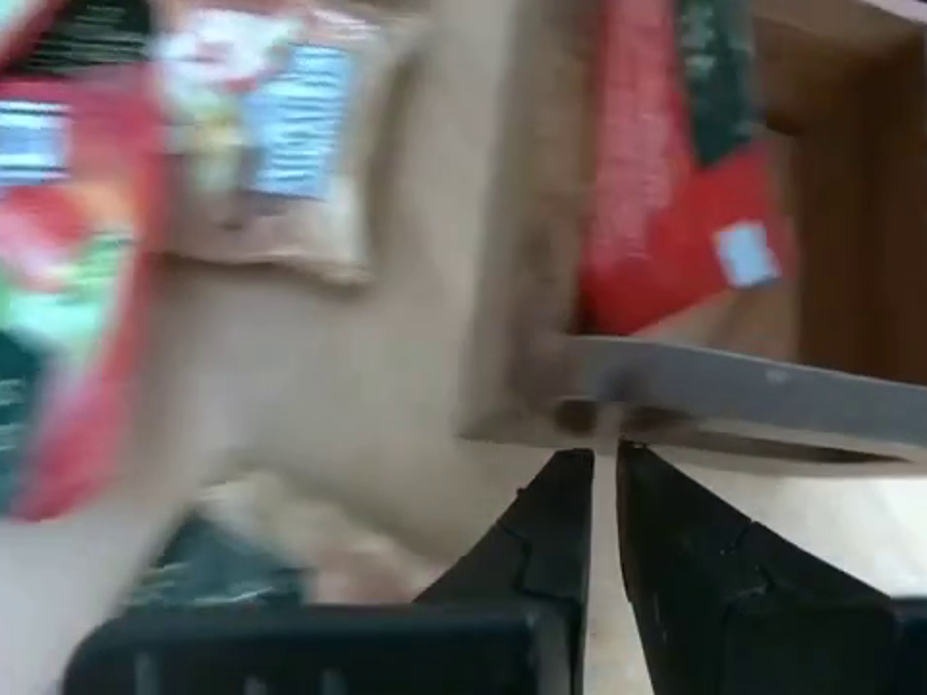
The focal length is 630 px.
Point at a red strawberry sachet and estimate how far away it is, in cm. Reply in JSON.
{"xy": [39, 166], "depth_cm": 10.4}
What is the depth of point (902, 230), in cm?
11.8
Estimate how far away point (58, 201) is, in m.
0.104
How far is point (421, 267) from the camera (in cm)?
12.9
